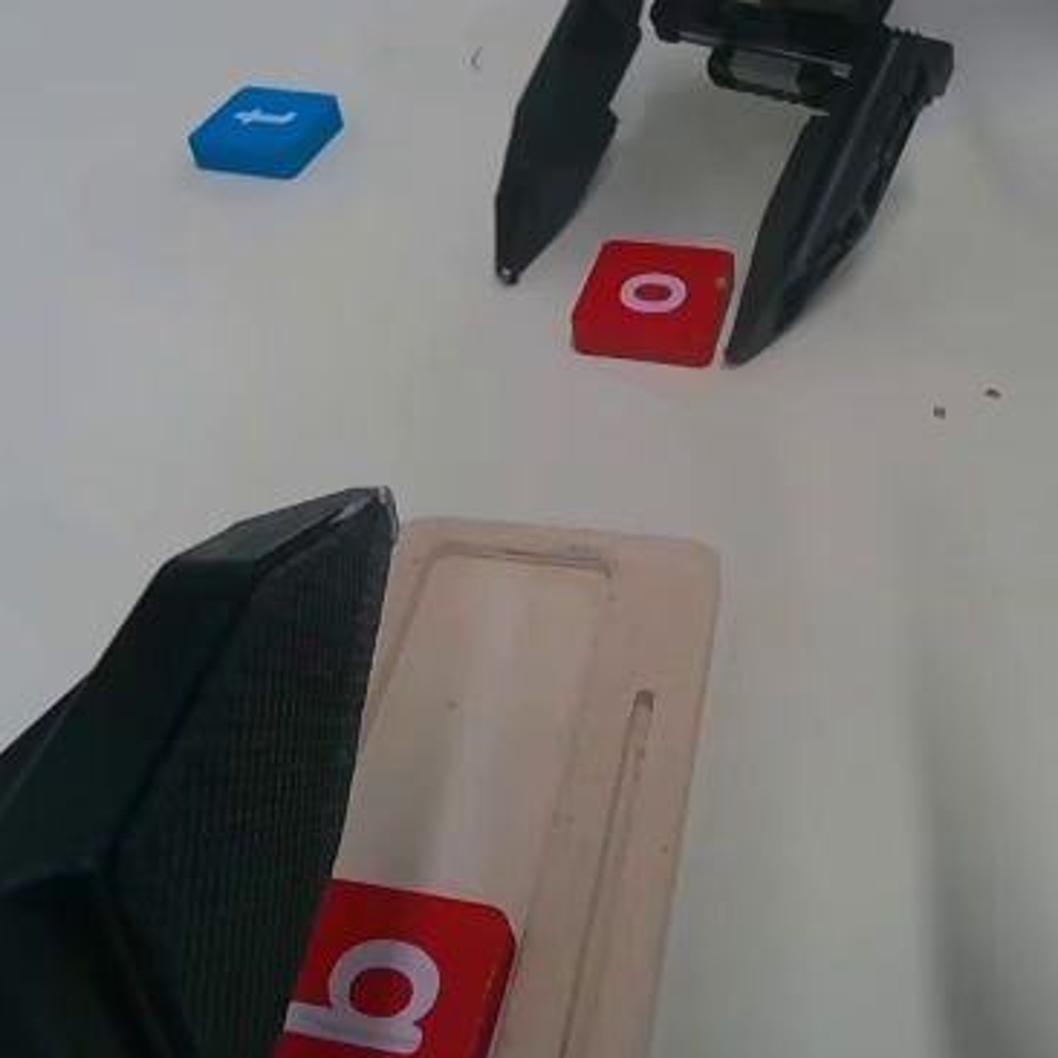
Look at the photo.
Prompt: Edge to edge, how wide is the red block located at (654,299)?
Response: 1.2in

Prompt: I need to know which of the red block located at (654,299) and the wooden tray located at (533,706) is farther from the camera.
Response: the red block

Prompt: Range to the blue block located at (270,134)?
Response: 11.8in

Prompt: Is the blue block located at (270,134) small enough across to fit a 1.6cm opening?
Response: no

